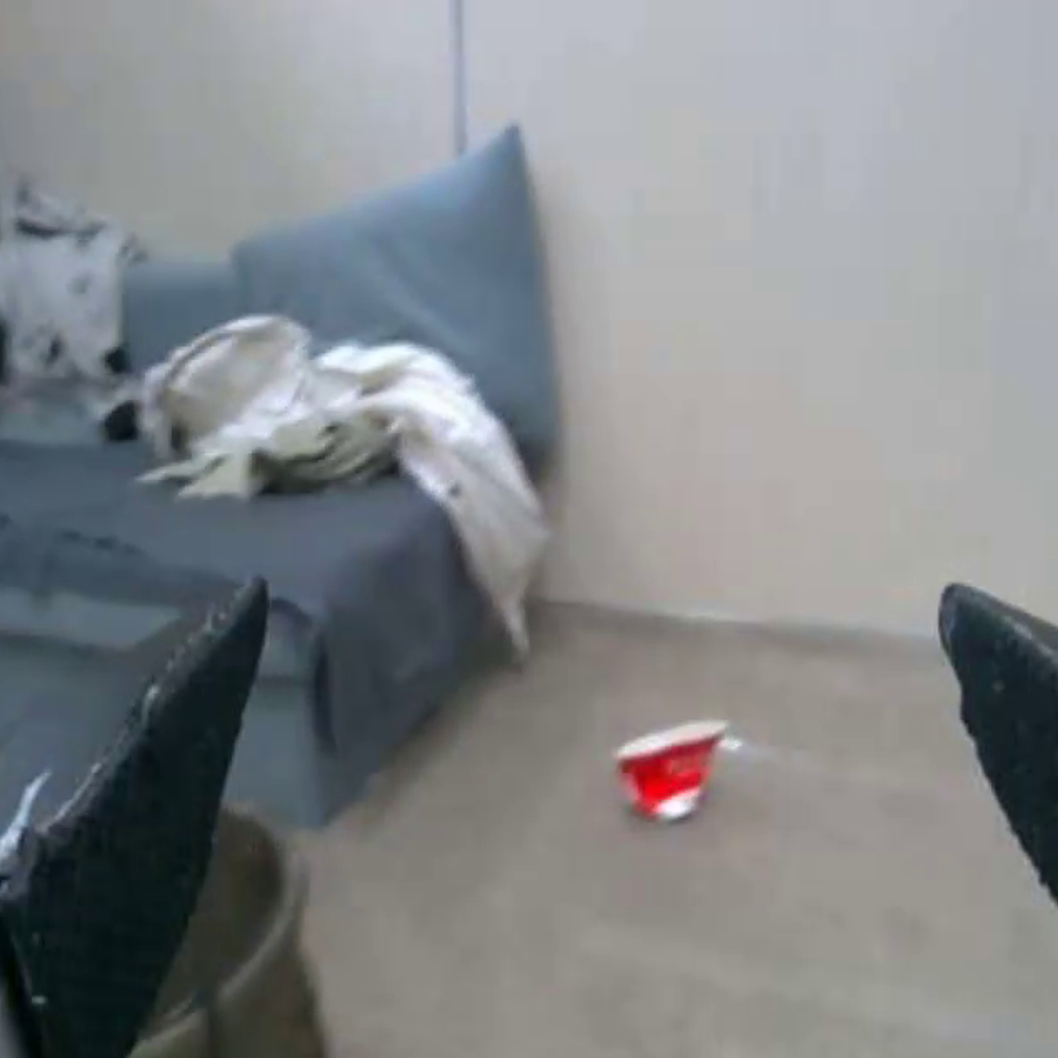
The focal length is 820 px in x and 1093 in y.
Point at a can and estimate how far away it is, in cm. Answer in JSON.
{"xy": [244, 998], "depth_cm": 48.6}
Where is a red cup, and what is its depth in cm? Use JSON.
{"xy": [672, 770], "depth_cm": 106.9}
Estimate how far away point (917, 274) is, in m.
1.37
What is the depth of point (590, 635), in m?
1.57
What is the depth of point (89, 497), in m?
1.31
